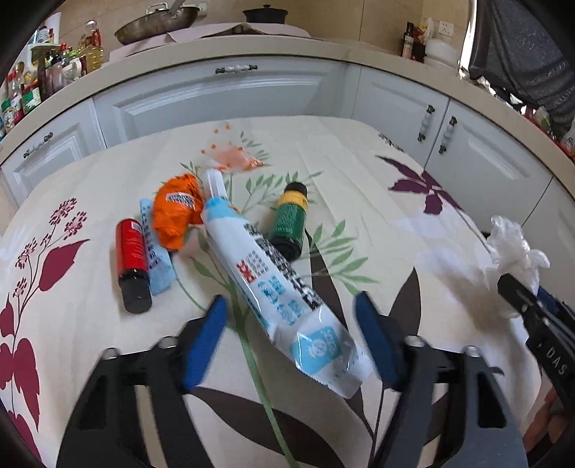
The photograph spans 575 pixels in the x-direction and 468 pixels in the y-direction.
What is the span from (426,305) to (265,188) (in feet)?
0.55

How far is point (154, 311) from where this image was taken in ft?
0.38

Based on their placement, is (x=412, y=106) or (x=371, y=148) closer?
(x=371, y=148)

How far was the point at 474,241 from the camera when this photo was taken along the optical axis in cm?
17.7

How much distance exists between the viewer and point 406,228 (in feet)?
0.59

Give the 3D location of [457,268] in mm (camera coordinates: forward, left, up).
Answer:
(153, -147, -23)

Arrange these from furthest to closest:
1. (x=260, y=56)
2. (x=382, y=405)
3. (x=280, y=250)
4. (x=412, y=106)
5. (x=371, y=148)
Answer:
(x=412, y=106) > (x=260, y=56) > (x=371, y=148) > (x=280, y=250) > (x=382, y=405)

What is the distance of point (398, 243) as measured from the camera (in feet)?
0.55

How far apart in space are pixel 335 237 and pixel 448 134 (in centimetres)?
54.9

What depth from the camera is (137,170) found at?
22.3 cm

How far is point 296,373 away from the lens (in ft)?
0.33

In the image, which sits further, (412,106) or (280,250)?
(412,106)

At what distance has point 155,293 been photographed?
0.399 ft

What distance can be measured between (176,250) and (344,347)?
129mm

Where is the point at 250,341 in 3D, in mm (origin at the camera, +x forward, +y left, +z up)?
(112, 22, -55)

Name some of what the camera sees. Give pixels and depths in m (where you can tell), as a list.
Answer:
- pan (157, 23)
- flowered tablecloth (359, 162): 0.251 m
- green bottle (291, 219): 0.144 m
- crumpled orange wrapper (176, 212): 0.130 m
- light blue sachet (156, 252): 0.132 m
- red bottle (131, 264): 0.112 m

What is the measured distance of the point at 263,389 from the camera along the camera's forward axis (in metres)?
0.10

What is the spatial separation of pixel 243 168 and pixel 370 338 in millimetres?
194
